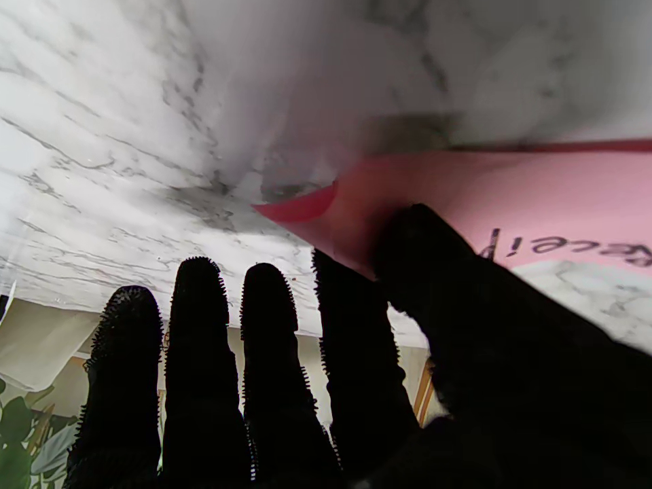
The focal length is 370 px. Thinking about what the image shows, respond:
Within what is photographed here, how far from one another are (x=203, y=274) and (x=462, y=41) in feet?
0.293

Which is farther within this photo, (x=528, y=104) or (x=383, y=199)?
(x=383, y=199)

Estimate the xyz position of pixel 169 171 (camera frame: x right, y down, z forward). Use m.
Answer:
(-0.047, -0.022, 0.107)

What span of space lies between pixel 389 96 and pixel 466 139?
2.2cm

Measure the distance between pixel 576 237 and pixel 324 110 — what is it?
9.0 cm

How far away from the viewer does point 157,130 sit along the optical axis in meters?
0.089

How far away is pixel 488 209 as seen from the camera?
101mm

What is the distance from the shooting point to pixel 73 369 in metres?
0.520

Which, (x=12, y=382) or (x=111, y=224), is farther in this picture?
(x=12, y=382)

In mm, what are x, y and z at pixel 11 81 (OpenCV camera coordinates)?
(-69, -36, 75)

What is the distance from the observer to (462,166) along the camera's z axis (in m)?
0.085

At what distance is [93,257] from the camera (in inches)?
8.55

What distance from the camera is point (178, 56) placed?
67 millimetres

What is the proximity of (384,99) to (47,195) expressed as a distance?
0.133 meters

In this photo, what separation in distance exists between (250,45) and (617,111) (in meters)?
0.067

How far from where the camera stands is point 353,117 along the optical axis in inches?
3.12

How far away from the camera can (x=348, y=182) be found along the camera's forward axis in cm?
9.1

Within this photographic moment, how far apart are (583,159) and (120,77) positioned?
10.0cm

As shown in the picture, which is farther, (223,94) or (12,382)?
(12,382)

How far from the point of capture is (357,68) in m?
0.067

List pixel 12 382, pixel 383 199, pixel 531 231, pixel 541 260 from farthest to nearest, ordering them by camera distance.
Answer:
pixel 12 382, pixel 541 260, pixel 531 231, pixel 383 199

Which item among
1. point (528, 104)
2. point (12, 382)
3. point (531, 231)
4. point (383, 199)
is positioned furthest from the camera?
point (12, 382)

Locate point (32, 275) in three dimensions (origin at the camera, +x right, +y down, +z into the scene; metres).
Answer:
(-0.256, 0.027, 0.298)
